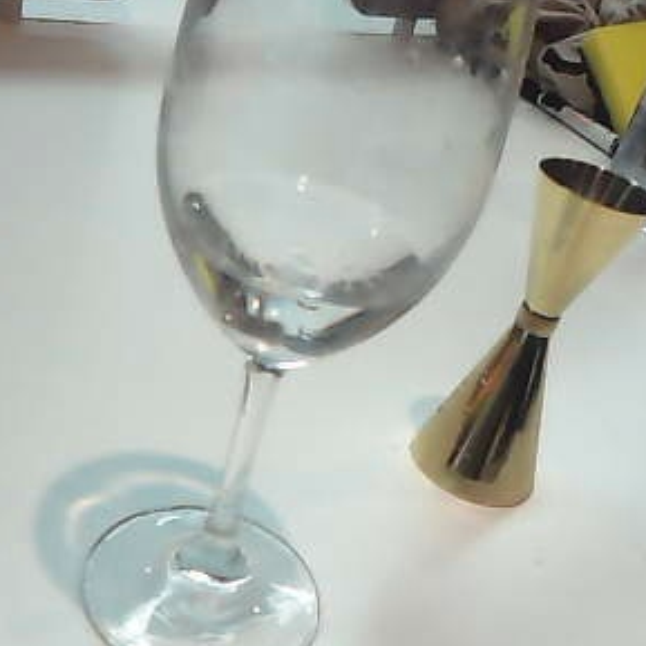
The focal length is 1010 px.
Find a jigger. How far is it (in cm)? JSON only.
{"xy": [472, 445], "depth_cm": 38.5}
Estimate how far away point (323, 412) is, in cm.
41.6
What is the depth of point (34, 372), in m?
0.386
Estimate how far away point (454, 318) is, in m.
0.519
